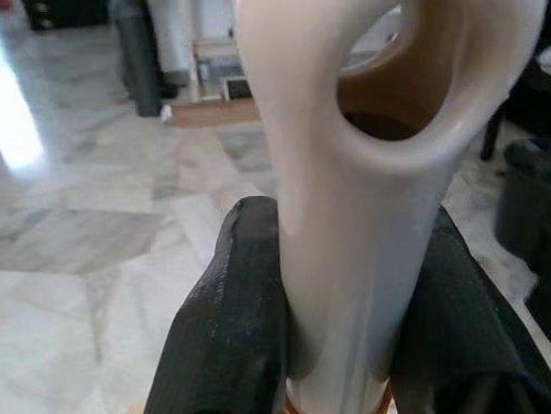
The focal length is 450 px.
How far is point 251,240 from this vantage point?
0.247 feet

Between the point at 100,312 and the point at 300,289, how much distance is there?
1.220 metres

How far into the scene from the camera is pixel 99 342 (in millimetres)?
1096

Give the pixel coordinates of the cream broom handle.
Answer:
(355, 202)

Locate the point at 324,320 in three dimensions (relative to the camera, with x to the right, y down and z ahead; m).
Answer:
(0.007, 0.016, 0.065)

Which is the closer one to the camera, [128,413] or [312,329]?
[312,329]

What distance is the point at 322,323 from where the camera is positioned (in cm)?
6.5

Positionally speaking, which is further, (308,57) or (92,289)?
(92,289)

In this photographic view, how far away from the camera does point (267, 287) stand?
67mm

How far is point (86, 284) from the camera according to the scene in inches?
49.33

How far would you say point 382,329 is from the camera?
0.067 m

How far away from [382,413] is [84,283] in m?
1.299

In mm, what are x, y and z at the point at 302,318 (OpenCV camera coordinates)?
(4, 16, 67)

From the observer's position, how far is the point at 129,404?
97.2 cm

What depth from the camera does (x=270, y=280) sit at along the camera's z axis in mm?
68

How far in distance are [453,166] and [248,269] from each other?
34 millimetres

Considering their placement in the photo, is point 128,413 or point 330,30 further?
point 128,413
